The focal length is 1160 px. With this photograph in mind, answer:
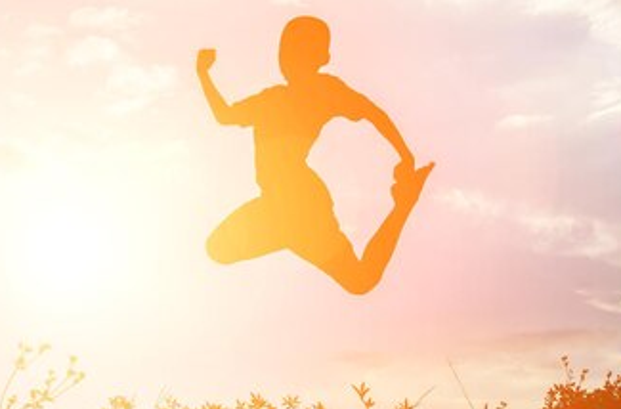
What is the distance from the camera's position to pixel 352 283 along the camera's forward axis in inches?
394

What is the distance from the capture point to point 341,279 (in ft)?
32.9

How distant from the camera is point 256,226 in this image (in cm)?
975

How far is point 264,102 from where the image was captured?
386 inches

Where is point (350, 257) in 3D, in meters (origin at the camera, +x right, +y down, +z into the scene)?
(0.35, 0.45, 10.00)

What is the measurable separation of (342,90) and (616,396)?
5520mm

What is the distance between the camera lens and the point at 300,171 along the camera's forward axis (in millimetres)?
9923

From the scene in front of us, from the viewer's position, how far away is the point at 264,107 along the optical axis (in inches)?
386

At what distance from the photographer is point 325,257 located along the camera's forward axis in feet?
32.5

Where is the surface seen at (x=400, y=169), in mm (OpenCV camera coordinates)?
(791, -312, 10245)

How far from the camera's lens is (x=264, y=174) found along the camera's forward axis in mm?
9873

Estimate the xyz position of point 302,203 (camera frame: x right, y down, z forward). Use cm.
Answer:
(-6, -1, 982)

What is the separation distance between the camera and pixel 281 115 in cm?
980
